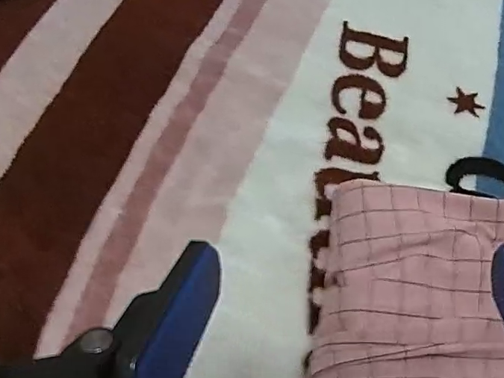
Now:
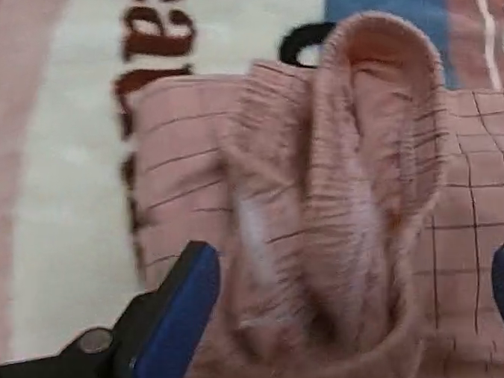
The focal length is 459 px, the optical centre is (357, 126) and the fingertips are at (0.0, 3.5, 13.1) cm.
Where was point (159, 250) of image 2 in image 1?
[337, 306]
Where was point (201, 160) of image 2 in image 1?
[386, 242]
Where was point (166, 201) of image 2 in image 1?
[353, 269]
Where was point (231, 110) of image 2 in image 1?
[414, 209]
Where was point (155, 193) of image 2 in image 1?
[345, 261]
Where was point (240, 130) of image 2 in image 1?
[418, 224]
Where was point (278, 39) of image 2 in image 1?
[446, 165]
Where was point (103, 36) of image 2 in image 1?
[308, 135]
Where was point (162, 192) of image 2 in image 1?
[351, 262]
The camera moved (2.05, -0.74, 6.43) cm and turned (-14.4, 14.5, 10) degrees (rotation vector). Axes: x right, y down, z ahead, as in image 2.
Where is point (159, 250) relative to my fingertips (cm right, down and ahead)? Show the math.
In image 1: (337, 306)
Lens distortion: too large to triangulate
Depth ≈ 16.0 cm
Right of the camera ≈ -7.6 cm
Down from the camera ≈ 4.8 cm
From the fingertips = (right, down, depth) − fingertips = (-7.6, 4.8, 16.0) − (0.0, 3.5, 13.1) = (-7.6, 1.3, 2.9) cm
If I closed now, would that point be between the fingertips? no
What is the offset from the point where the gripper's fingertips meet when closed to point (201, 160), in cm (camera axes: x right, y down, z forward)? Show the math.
In image 1: (386, 242)
Lens distortion: too large to triangulate
Depth ≈ 17.3 cm
Right of the camera ≈ -6.1 cm
Down from the camera ≈ 1.3 cm
From the fingertips = (right, down, depth) − fingertips = (-6.1, 1.3, 17.3) − (0.0, 3.5, 13.1) = (-6.1, -2.2, 4.2) cm
If I closed now, would that point be between the fingertips? no
